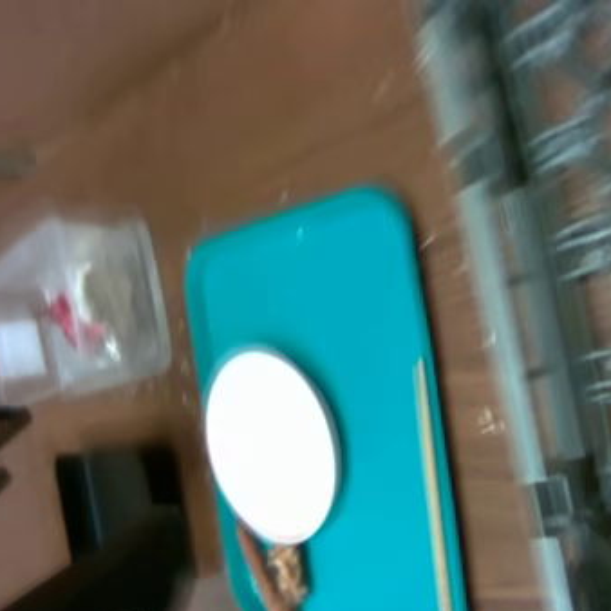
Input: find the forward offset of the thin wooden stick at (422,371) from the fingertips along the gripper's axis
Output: 33.4 cm.
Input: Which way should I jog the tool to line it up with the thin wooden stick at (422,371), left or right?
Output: Right.
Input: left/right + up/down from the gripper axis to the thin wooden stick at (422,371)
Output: Right 3.2 cm / down 15.6 cm.
